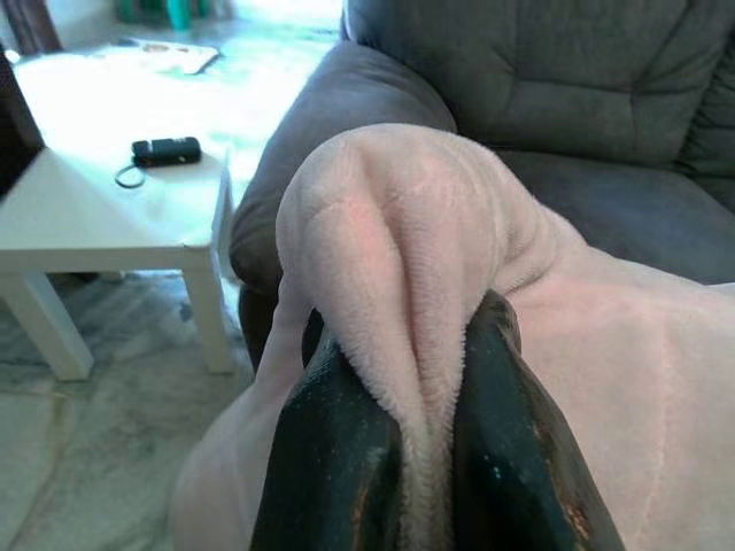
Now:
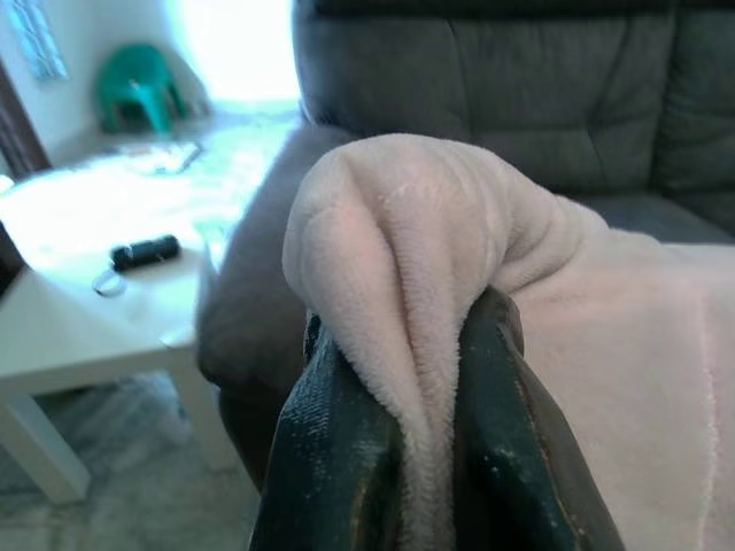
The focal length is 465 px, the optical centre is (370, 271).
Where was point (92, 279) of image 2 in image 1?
[112, 169]
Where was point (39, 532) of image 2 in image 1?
[44, 401]
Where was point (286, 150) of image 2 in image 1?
[326, 67]
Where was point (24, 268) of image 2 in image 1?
[44, 148]
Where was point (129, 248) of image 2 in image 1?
[150, 144]
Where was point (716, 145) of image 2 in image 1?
out of view
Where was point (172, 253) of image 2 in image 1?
[194, 156]
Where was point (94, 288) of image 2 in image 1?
[115, 178]
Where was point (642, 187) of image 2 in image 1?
[669, 163]
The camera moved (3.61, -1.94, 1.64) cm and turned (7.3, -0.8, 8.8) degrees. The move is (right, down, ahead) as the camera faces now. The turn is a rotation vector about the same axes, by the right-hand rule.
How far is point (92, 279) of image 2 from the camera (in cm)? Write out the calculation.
Match in image 1: (112, 169)
Lens distortion: small
With the camera's turn undone = (112, 169) rotated by (-7.3, 0.8, -8.8) degrees = (116, 269)
Shift in x = 116 − 92 = 24 px
Pixels from centre = 116 − 370 = -254 px
Depth = (focal length × move right − pixels from centre × move ahead) / shift = (465 × 3.61 − (-254) × 1.64) / 24 = (1678.65 − (-416.56)) / 24 = 2095.21 / 24 = 87.3 cm
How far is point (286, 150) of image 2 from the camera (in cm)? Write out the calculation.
Match in image 1: (326, 67)
Lens distortion: small
With the camera's turn undone = (326, 67) rotated by (-7.3, 0.8, -8.8) degrees = (309, 142)
Shift in x = 309 − 286 = 23 px
Pixels from centre = 309 − 370 = -61 px
Depth = (focal length × move right − pixels from centre × move ahead) / shift = (465 × 3.61 − (-61) × 1.64) / 23 = (1678.65 − (-100.04)) / 23 = 1778.69 / 23 = 77.3 cm
